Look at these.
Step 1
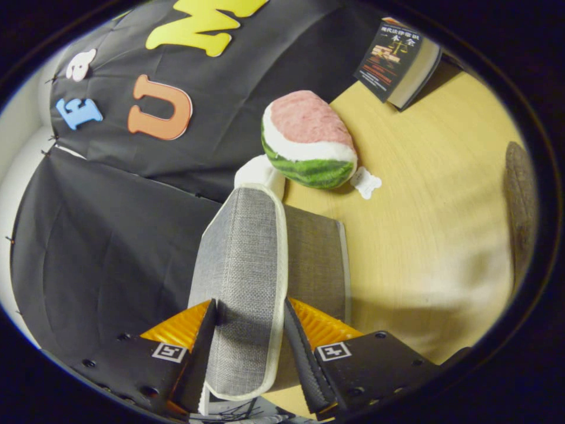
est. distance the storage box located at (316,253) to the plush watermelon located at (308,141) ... 167 millimeters
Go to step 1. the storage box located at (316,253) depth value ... 212 millimeters
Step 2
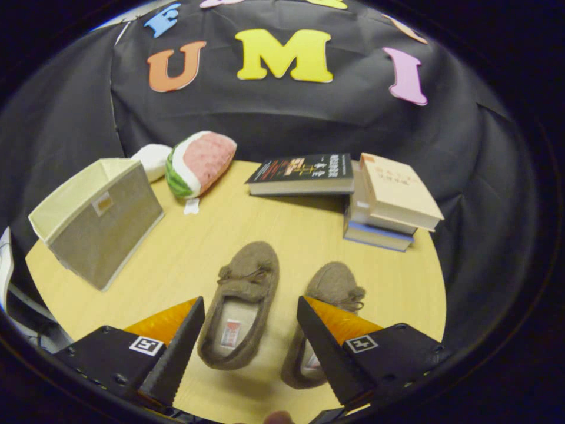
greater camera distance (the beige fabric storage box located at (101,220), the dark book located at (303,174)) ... the dark book
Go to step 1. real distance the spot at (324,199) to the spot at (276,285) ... 228 millimeters
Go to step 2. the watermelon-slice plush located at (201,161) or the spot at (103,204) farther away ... the watermelon-slice plush located at (201,161)
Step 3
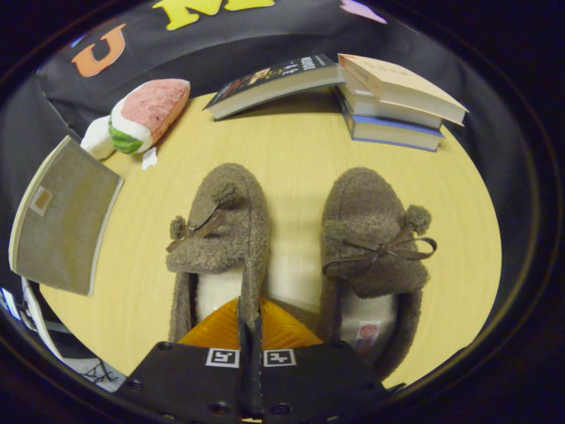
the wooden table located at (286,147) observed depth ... 253 millimeters
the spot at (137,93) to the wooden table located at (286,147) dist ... 390 millimeters
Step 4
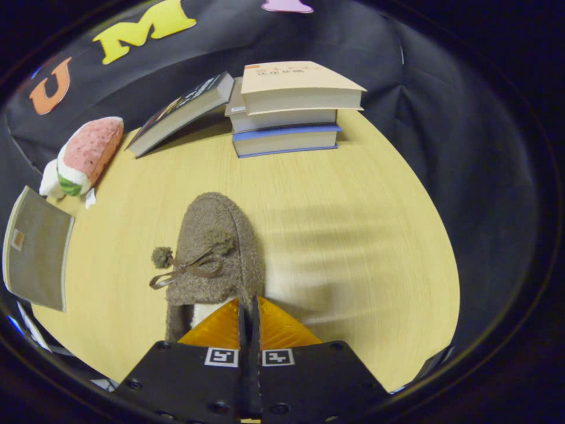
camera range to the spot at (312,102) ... 201 millimeters
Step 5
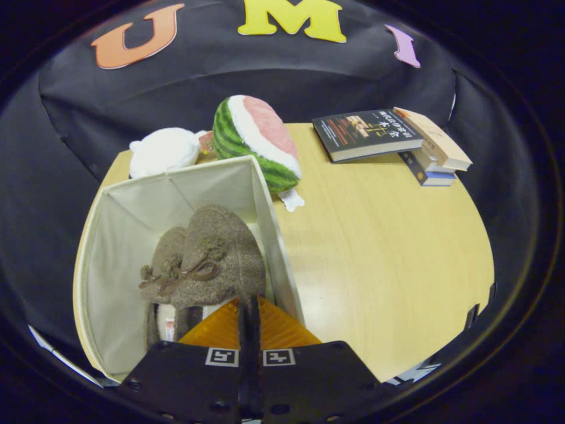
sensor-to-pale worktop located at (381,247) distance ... 295 millimeters
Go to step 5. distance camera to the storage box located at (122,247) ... 177 millimeters
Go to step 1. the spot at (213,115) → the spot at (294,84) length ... 317 millimeters
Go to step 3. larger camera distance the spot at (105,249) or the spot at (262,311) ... the spot at (105,249)
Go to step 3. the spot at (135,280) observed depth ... 168 millimeters
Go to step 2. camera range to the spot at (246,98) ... 586 millimeters
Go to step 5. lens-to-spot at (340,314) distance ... 229 millimeters
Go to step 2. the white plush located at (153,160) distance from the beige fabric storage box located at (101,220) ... 328 millimeters
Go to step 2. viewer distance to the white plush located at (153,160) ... 459 millimeters
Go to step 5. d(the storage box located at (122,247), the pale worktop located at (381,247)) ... 399 millimeters
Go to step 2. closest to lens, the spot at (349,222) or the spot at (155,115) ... the spot at (349,222)
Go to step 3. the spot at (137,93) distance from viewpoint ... 245 millimeters
